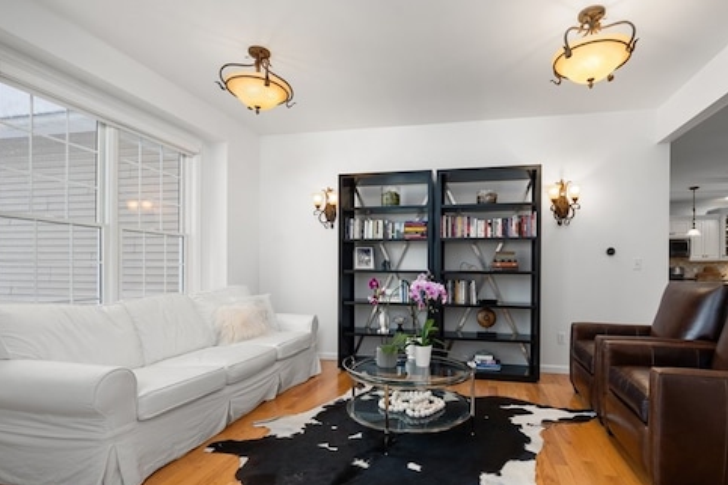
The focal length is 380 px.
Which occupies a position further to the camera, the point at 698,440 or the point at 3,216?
the point at 3,216

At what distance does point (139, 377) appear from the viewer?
2312 mm

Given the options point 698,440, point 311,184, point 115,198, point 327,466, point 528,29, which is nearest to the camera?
point 698,440

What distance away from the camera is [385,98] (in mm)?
3700

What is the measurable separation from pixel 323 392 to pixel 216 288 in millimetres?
1662

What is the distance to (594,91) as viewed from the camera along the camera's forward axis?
10.9 ft

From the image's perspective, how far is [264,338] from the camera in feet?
11.2

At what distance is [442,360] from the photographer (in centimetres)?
274

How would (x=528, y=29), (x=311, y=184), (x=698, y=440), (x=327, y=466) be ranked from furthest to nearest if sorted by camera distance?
(x=311, y=184), (x=528, y=29), (x=327, y=466), (x=698, y=440)

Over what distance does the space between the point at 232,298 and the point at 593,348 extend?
317 cm

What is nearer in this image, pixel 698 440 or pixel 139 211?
pixel 698 440

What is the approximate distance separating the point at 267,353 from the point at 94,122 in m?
2.26

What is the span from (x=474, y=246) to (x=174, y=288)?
3.16m

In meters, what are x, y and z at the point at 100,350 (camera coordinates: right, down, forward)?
(-1.60, 0.68, 2.46)

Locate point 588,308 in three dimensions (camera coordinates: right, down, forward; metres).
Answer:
(2.37, 0.69, 3.66)

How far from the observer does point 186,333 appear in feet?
10.1

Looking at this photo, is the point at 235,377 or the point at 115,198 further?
the point at 115,198

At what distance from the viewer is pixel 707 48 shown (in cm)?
259

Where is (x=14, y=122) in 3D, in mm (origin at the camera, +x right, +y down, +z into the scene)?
(-2225, -750, 2763)

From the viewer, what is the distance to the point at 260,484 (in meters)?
1.88

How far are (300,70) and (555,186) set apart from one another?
268 cm

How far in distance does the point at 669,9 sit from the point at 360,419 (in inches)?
124

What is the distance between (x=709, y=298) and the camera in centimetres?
234
